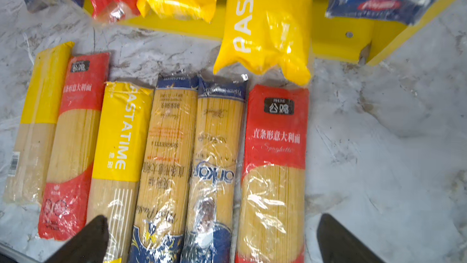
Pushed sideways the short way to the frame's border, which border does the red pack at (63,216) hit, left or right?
left

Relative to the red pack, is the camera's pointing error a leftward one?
no

